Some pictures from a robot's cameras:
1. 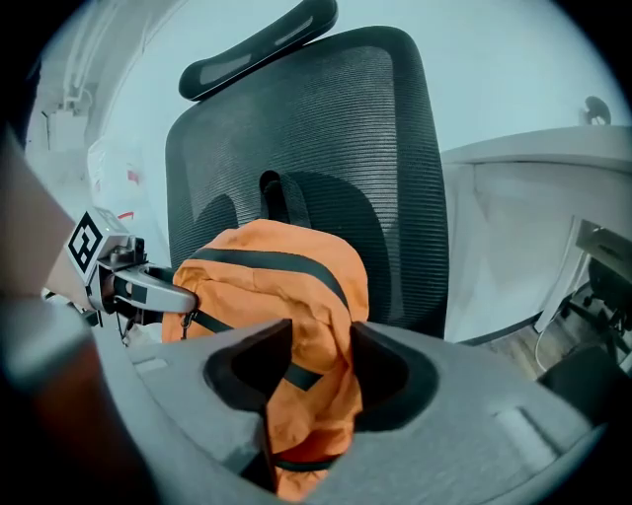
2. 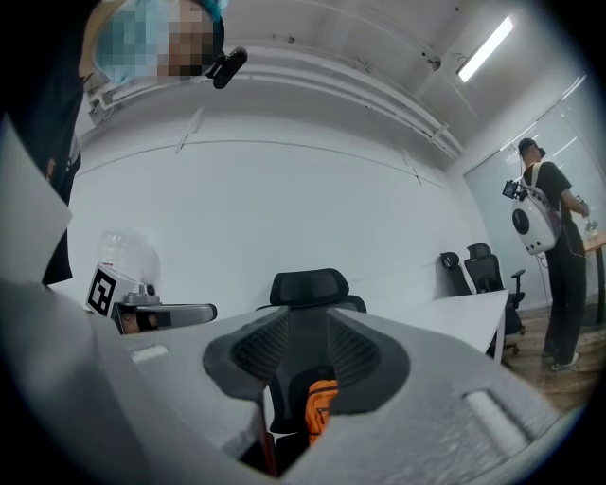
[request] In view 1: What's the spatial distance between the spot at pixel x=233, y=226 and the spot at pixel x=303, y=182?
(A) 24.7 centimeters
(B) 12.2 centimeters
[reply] B
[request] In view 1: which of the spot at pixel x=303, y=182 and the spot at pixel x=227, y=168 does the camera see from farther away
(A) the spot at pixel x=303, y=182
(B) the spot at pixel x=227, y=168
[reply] B
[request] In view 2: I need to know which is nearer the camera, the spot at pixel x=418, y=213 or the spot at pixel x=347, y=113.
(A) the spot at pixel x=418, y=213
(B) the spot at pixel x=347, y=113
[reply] A
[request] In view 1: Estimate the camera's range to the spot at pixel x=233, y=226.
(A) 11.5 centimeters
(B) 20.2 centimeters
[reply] B
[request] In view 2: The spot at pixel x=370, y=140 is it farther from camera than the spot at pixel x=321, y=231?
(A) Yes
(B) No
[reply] A
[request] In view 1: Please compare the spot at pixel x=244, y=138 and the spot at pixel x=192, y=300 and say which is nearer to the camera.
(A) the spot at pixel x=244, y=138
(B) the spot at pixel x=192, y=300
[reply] B
